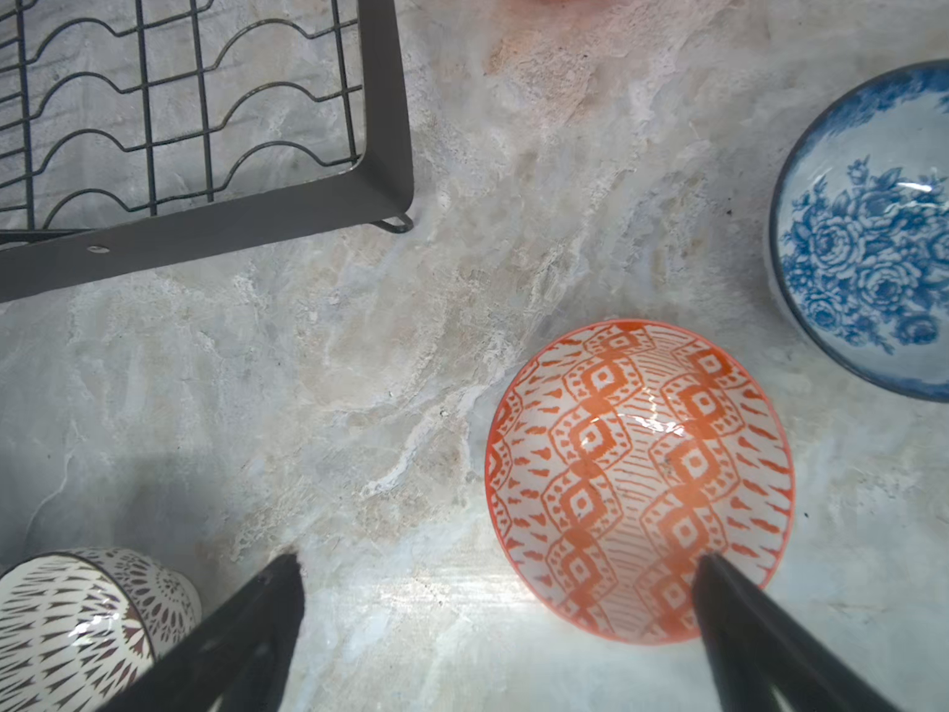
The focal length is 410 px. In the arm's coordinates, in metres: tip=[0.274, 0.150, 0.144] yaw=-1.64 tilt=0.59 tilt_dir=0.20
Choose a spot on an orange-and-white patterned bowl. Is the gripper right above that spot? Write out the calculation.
Orange-and-white patterned bowl: at (640, 477)
Spot straight below the gripper: (533, 478)
Error right in the picture ≈ 0.052 m
Error up in the picture ≈ -0.001 m
Picture right, in the arm's axes = (cos(yaw), sin(yaw)) = (cos(-1.64), sin(-1.64)) = (-0.069, -0.998)
Picture up, in the arm's axes = (-sin(yaw), cos(yaw)) = (0.998, -0.069)
Move = error right × picture right + error up × picture up = 0.052 × (-0.069, -0.998) + (-0.001) × (0.998, -0.069) = (-0.005, -0.052) m
Target = tip + move = (0.274, 0.150) + (-0.005, -0.052) = (0.269, 0.098) m
Length of the move = √((-0.005)² + (-0.052)²) = 0.052 m
Lined up (within 0.02 m)? 0.052 ≥ 0.02, so no
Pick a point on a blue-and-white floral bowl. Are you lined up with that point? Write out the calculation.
Blue-and-white floral bowl: at (945, 227)
Spot straight below the gripper: (533, 478)
Error right in the picture ≈ 0.185 m
Error up in the picture ≈ 0.106 m
Picture right, in the arm's axes = (cos(yaw), sin(yaw)) = (cos(-1.64), sin(-1.64)) = (-0.069, -0.998)
Picture up, in the arm's axes = (-sin(yaw), cos(yaw)) = (0.998, -0.069)
Move = error right × picture right + error up × picture up = 0.185 × (-0.069, -0.998) + 0.106 × (0.998, -0.069) = (0.093, -0.192) m
Target = tip + move = (0.274, 0.150) + (0.093, -0.192) = (0.367, -0.042) m
Length of the move = √(0.093² + (-0.192)²) = 0.213 m
Lined up (within 0.02 m)? 0.213 ≥ 0.02, so no
